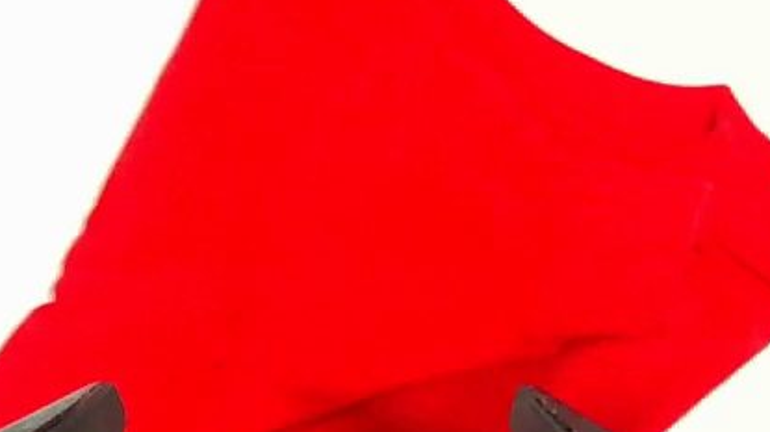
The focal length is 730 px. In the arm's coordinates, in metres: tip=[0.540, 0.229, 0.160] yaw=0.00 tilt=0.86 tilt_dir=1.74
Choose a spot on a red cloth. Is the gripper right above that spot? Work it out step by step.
Red cloth: at (385, 208)
Where the gripper would land: (389, 352)
Gap right in the image ~ -0.002 m
Gap up in the image ~ 0.052 m
Image right, in the arm's axes = (cos(yaw), sin(yaw)) = (cos(0.00), sin(0.00)) = (1.000, 0.000)
Image up, in the arm's axes = (-sin(yaw), cos(yaw)) = (0.000, 1.000)
Move = gap right * image right + gap up * image up = -0.002 * (1.000, 0.000) + 0.052 * (0.000, 1.000) = (-0.002, 0.052) m
New position = tip + move = (0.540, 0.229) + (-0.002, 0.052) = (0.538, 0.281) m
Distance to move = sqrt((-0.002)**2 + 0.052**2) = 0.052 m
Lined up (within 0.02 m)? 0.052 >= 0.02, so no
